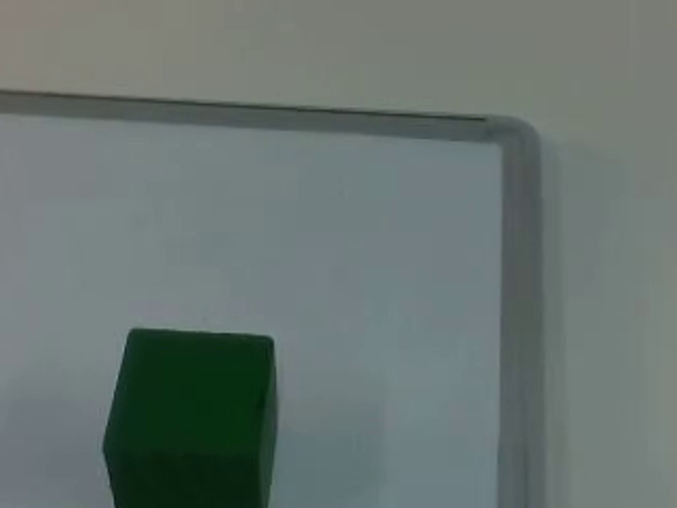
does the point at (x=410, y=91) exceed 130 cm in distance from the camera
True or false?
False.
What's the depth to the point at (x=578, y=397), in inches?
About 18.6 in.
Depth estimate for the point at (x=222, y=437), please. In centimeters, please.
About 39.6 cm.
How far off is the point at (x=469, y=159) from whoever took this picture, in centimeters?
About 56.9 cm.
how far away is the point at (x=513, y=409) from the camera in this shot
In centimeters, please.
About 46.7 cm.
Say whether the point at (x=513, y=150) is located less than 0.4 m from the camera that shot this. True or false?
False.
